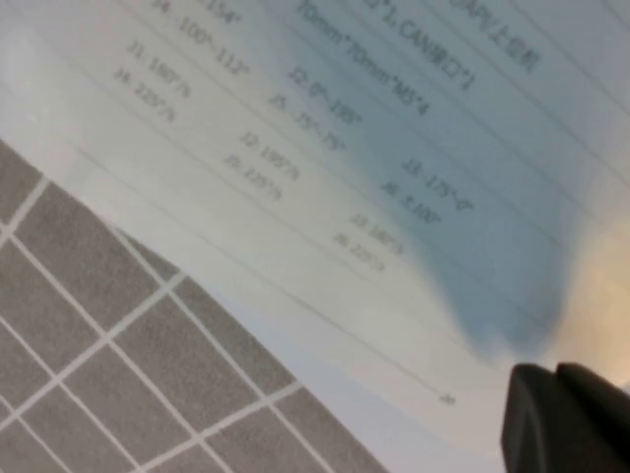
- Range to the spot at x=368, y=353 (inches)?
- Roughly 6.0 inches from the viewpoint.
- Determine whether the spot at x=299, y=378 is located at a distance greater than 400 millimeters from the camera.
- No.
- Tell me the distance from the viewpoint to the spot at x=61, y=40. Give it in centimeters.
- 13.8 centimeters or so.
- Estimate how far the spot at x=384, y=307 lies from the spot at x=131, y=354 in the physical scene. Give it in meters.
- About 0.109 meters apart.
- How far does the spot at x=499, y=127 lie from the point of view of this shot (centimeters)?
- I'd say 11.2 centimeters.
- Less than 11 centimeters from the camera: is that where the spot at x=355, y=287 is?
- No.
